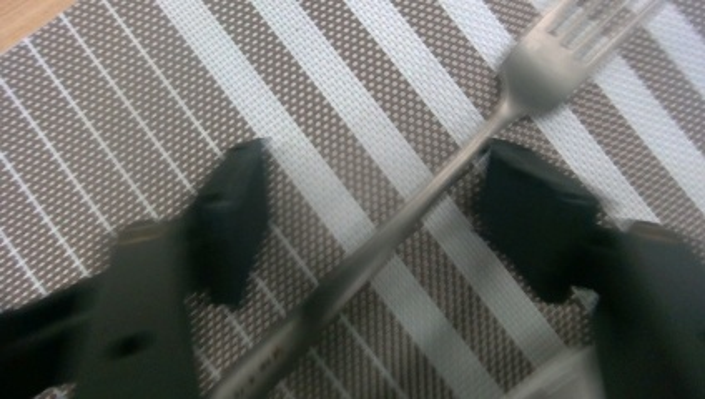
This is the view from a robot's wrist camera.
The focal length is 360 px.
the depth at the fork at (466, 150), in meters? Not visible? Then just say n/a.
0.109
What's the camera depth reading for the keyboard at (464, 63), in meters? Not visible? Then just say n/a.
n/a
